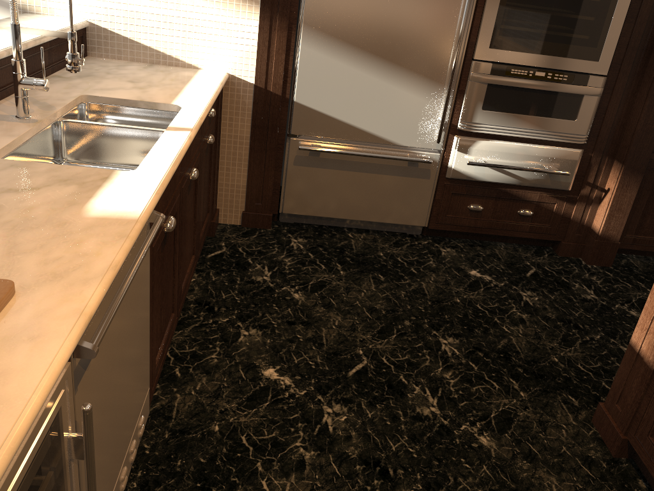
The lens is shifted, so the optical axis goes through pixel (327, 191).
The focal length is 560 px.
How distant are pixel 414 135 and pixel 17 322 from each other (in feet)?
8.25

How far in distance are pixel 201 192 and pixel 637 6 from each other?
246 centimetres

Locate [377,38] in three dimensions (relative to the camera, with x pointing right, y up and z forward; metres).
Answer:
(0.27, 0.82, 2.99)

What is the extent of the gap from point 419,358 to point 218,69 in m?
1.79

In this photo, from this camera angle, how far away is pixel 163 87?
8.49 feet

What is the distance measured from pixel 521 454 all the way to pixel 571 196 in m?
1.83

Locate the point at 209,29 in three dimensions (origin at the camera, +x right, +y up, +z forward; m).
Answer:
(-0.61, 0.85, 2.94)

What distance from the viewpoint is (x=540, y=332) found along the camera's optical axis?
2.76 m

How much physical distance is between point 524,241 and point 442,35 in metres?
1.47

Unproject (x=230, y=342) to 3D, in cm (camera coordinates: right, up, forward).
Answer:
(-41, -64, 240)

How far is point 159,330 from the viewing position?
2.00 metres

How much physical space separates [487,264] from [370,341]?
1.12m

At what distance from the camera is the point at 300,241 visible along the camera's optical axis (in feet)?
10.8

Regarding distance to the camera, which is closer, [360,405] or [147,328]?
[147,328]

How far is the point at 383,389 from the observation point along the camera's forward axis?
2.26 metres

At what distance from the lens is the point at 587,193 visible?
3398 millimetres

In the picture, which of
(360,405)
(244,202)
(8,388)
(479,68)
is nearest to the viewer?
(8,388)

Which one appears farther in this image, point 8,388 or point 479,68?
point 479,68

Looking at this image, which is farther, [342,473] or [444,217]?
[444,217]

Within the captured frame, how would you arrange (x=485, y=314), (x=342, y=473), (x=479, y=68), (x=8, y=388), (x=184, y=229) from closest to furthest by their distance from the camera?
(x=8, y=388) → (x=342, y=473) → (x=184, y=229) → (x=485, y=314) → (x=479, y=68)

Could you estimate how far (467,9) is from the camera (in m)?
2.90

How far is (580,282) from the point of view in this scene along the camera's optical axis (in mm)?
3276

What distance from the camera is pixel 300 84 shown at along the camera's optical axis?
121 inches
